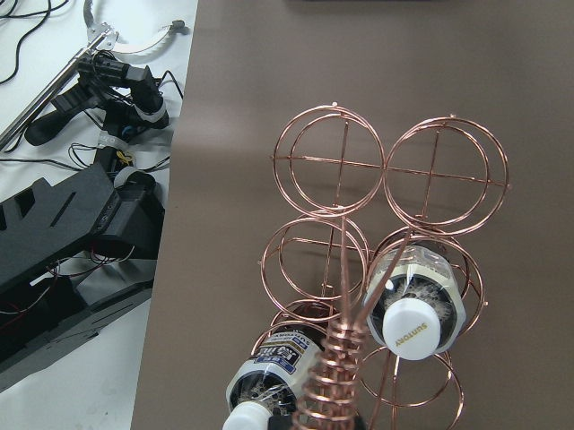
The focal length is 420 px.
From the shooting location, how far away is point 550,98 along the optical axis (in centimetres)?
44.3

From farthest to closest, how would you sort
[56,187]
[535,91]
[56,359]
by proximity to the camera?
[56,359]
[56,187]
[535,91]

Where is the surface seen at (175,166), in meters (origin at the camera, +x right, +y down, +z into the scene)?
(-0.134, -0.061, 0.498)

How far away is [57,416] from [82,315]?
25.3 cm

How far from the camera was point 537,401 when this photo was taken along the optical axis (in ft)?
1.381

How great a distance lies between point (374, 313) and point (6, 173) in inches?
24.57

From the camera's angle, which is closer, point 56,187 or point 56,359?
point 56,187

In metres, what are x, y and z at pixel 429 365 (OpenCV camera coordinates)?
(0.149, 0.157, 0.439)

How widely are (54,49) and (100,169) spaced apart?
0.283m

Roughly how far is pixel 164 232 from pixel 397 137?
0.952ft

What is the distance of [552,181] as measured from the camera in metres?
0.436

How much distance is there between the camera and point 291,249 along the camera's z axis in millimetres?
471

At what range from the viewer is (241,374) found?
316mm

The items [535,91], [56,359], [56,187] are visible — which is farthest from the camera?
[56,359]

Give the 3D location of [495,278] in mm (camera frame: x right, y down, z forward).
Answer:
(218, 64, 437)

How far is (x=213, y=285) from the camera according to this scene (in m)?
0.481

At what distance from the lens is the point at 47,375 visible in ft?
2.001

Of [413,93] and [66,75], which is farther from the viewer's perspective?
[66,75]

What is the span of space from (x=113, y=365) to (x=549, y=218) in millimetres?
583

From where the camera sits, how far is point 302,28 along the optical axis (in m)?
0.491

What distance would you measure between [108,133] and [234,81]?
0.213m

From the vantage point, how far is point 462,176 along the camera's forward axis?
45.0 cm

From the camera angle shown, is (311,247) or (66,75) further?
(66,75)
